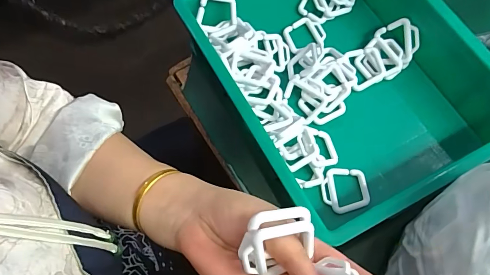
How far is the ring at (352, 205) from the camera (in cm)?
40.2
